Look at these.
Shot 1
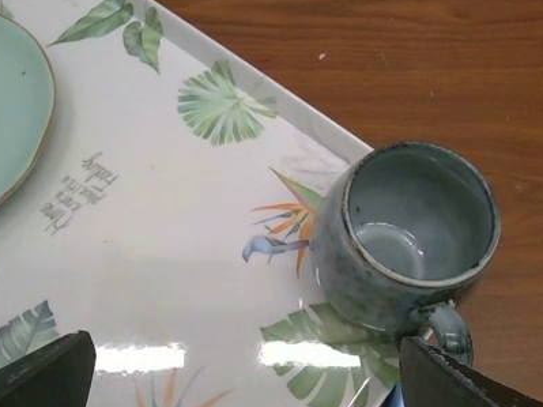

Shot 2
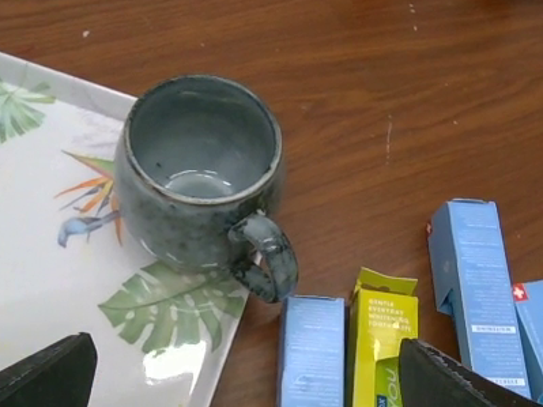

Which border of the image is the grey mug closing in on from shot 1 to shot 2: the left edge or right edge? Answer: left edge
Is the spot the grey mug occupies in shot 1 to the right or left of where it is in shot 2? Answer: right
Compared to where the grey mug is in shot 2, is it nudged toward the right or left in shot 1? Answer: right
